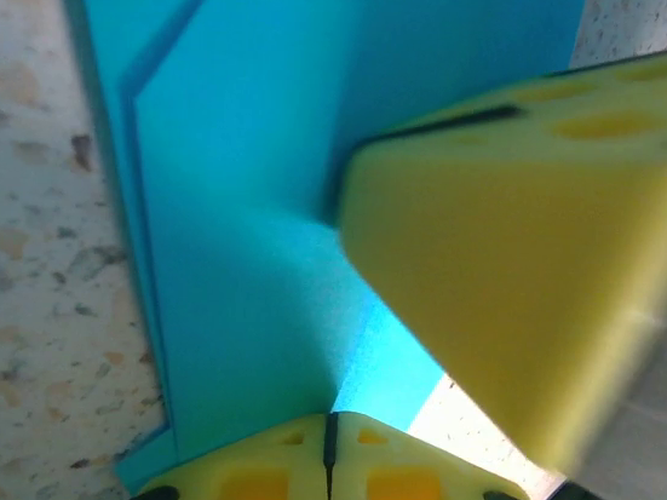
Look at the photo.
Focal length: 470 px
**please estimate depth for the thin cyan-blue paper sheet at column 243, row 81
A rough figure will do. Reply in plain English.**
Around 51 millimetres.

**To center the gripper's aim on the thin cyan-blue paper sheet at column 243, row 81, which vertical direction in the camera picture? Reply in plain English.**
Up in the wrist-cam view.

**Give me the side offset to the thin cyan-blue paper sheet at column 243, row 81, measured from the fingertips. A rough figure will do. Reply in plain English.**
Should be 10 millimetres left.

